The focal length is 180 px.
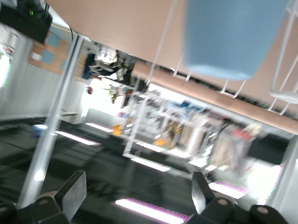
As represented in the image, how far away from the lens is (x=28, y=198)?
830 mm

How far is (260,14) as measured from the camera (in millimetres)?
141

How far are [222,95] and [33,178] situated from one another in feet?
3.084

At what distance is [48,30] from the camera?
0.738 m

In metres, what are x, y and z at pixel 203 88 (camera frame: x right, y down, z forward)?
(0.053, -0.025, 0.181)

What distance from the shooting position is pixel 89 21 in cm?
60.8

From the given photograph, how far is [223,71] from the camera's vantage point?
5.94 inches

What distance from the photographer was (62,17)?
66.5 centimetres

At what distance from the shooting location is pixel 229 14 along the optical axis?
14.3 cm

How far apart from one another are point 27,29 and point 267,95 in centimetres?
97.6

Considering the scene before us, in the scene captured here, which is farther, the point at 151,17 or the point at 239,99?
the point at 151,17

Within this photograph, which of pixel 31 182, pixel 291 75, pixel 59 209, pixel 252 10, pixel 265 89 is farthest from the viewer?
pixel 31 182

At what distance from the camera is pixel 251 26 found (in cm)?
14.2

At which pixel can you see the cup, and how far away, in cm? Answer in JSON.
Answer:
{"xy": [230, 37], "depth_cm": 14.5}

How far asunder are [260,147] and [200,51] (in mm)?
2273

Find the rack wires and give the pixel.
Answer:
(279, 61)

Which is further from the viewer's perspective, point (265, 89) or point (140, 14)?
point (265, 89)

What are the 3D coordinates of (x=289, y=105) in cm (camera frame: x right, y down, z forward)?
(56.7, -3.2, 73.2)

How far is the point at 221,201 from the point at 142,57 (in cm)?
79.2
